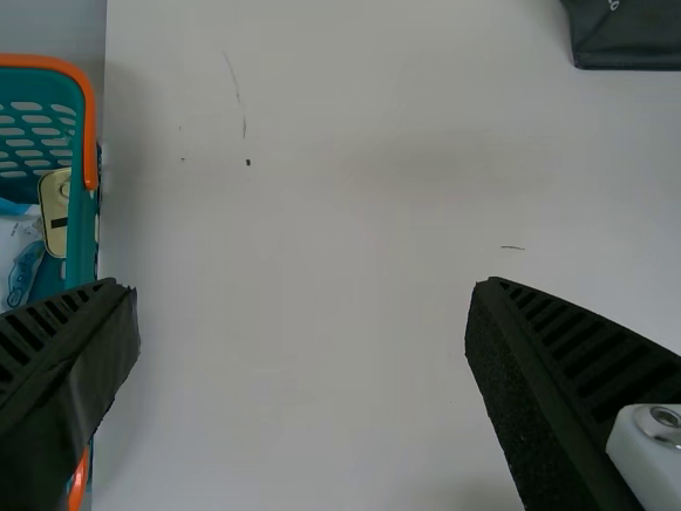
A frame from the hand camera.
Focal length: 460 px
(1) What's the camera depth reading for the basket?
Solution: 32.9 centimeters
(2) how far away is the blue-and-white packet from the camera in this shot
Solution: 44.5 centimeters
